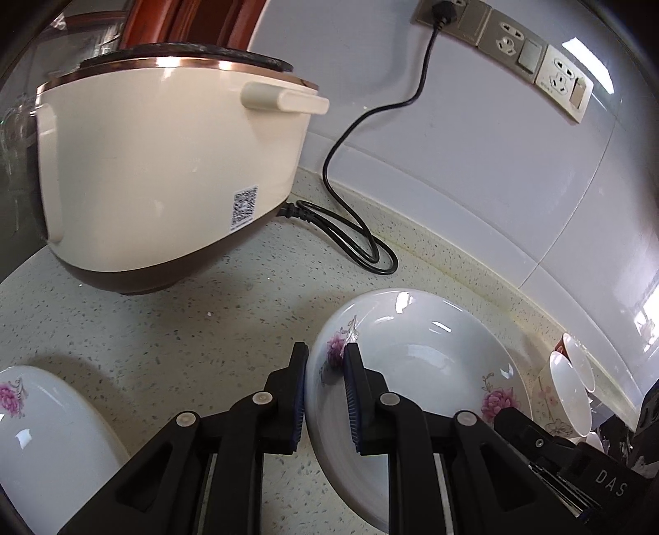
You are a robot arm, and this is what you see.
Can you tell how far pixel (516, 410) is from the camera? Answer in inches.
4.3 inches or so.
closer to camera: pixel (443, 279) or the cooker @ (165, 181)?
It looks like the cooker @ (165, 181) is nearer.
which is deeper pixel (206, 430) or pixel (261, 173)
Looks like pixel (261, 173).
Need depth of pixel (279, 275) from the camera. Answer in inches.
9.0 inches.
